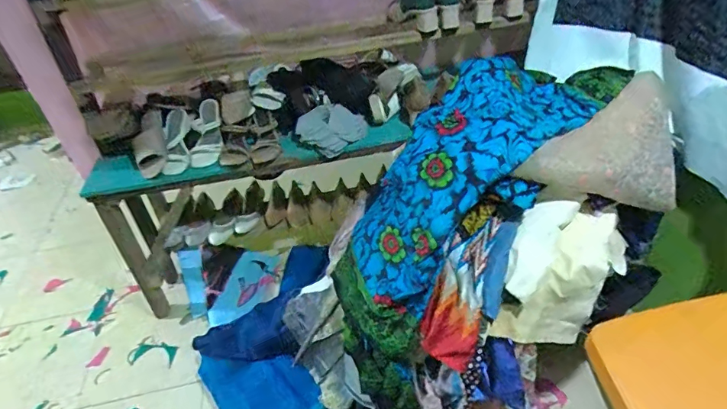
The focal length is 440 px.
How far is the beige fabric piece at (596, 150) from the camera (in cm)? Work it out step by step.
Edges: (514, 170), (674, 170)
Physical size ≈ 31.6 cm
Size in the image = 674 − 514 = 160 px
Distance = focal length × physical size / size in the image = 440 × 31.6 / 160 = 86.9 cm
